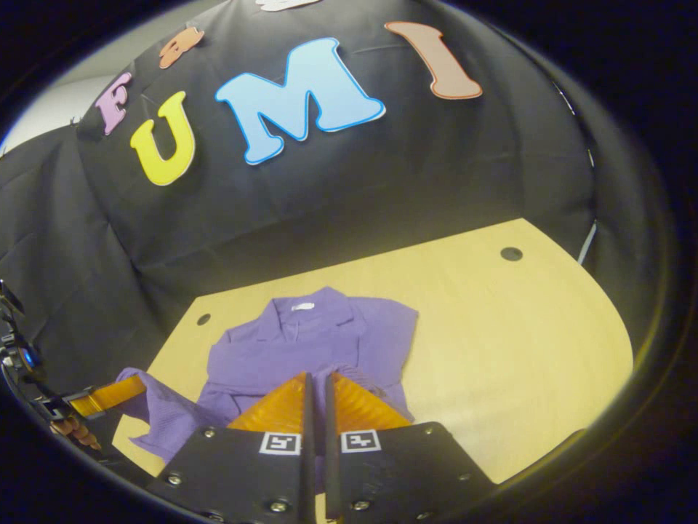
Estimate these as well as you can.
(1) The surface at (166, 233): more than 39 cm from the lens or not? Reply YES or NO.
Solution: YES
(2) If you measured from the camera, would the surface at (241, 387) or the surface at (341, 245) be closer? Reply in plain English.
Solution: The surface at (241, 387) is closer.
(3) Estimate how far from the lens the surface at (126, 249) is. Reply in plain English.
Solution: Around 68.6 cm.
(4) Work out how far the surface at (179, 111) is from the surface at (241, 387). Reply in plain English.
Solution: I get 79.2 cm.
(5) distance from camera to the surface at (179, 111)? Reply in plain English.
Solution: It's roughly 39.0 cm from the lens.
